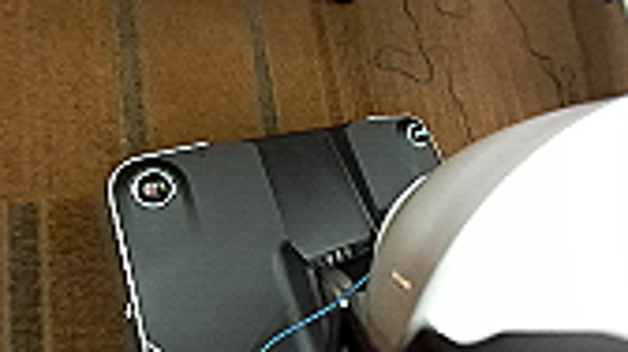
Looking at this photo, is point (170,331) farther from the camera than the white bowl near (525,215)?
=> yes
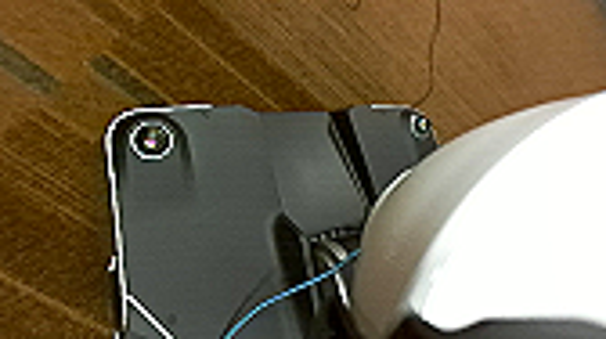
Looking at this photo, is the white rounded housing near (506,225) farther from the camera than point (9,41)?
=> no
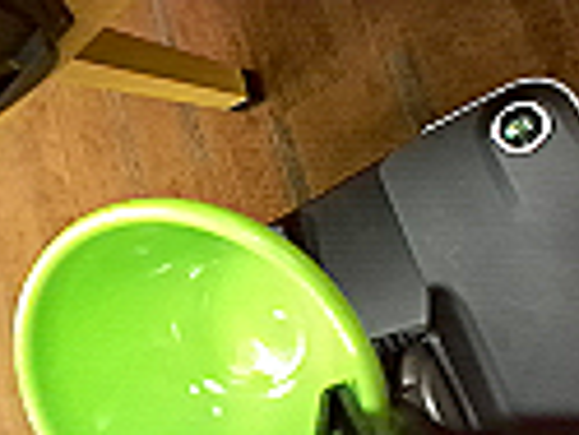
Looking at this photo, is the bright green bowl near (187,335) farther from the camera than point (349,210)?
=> no
